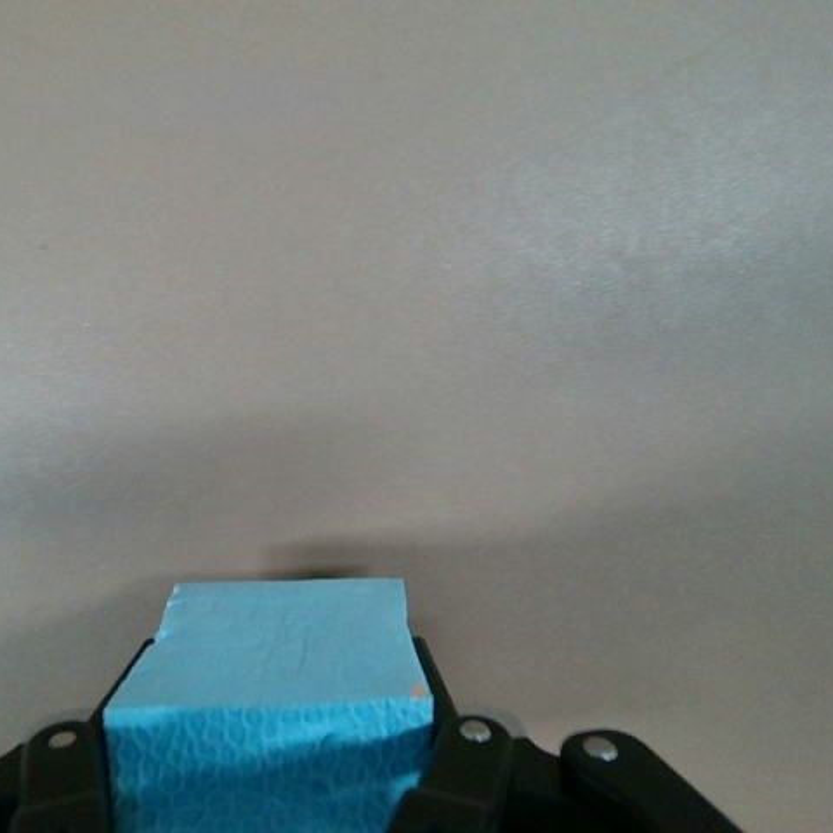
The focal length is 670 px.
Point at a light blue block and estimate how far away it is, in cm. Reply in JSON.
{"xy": [275, 712], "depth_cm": 11.0}
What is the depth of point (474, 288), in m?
0.19
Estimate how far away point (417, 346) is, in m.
0.20
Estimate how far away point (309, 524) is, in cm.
20.2
